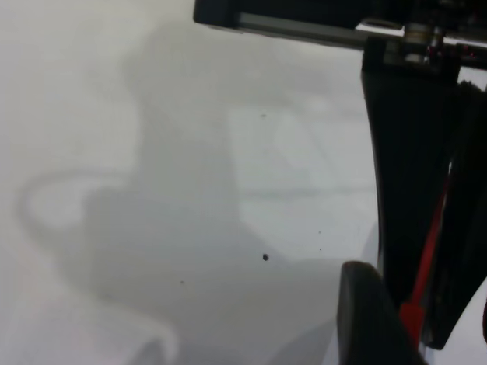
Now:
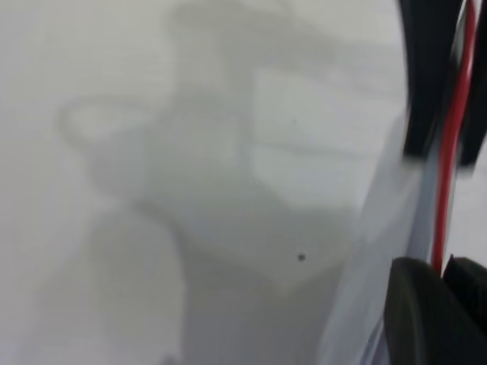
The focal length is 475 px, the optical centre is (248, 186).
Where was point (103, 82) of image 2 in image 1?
[46, 86]
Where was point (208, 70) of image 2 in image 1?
[162, 67]
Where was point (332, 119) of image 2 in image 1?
[298, 115]
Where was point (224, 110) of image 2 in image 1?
[180, 110]
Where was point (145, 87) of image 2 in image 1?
[93, 89]
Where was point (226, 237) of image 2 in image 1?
[183, 248]
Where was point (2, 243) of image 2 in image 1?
out of view
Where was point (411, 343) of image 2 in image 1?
on the gripper
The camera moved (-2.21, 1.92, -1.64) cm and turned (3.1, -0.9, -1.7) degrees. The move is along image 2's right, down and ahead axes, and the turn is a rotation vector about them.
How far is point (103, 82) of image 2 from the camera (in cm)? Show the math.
In image 1: (46, 86)
Lens distortion: small
Without the rotation = (46, 86) rotated by (-3.1, 0.9, 1.7) degrees = (59, 107)
Parallax in x = 59 − 103 = -44 px
Pixels from centre = 59 − 248 = -189 px
Depth = (focal length × move right − pixels from centre × move ahead) / parallax = (475 × (-2.21) − (-189) × (-1.64)) / (-44) = (-1049.75 − 309.96) / (-44) = -1359.71 / (-44) = 30.9 cm
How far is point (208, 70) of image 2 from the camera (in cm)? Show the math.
In image 1: (162, 67)
Lens distortion: small
Without the rotation = (162, 67) rotated by (-3.1, 0.9, 1.7) degrees = (174, 92)
Parallax in x = 174 − 208 = -34 px
Pixels from centre = 174 − 248 = -74 px
Depth = (focal length × move right − pixels from centre × move ahead) / parallax = (475 × (-2.21) − (-74) × (-1.64)) / (-34) = (-1049.75 − 121.36) / (-34) = -1171.11 / (-34) = 34.4 cm
